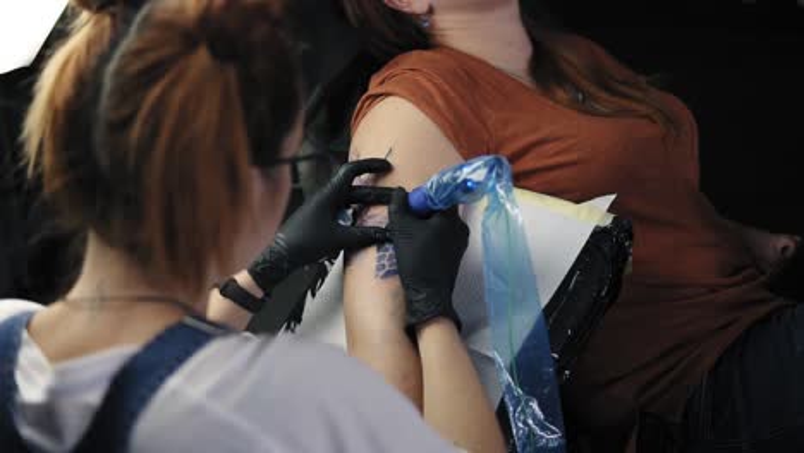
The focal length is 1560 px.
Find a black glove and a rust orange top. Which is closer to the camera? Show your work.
Black glove: pixel (426, 258), depth ≈ 168.2 cm
Rust orange top: pixel (648, 189), depth ≈ 192.5 cm
Compare the depths: 168.2 < 192.5
Answer: black glove
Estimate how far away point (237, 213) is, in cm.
130.1
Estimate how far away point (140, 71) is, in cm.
125.8
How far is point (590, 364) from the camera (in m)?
1.900
